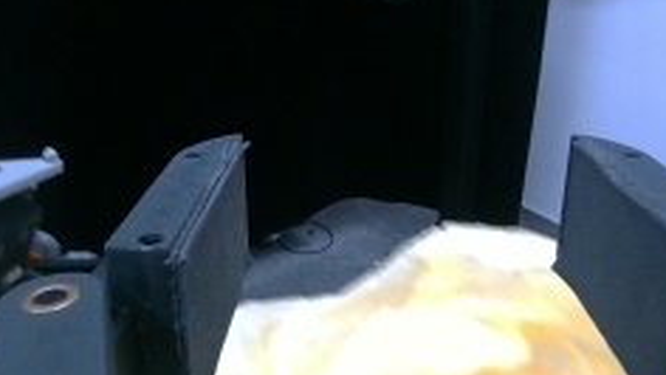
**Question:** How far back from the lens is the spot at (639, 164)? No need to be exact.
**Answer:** Approximately 0.09 m.

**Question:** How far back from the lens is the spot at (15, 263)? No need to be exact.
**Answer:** Approximately 0.27 m.

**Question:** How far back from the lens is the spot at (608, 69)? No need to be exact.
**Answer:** Approximately 1.58 m.

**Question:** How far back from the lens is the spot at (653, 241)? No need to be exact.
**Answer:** Approximately 0.08 m.

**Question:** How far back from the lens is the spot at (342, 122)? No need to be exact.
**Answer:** Approximately 1.65 m.

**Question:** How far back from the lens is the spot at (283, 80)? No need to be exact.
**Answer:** Approximately 1.50 m.

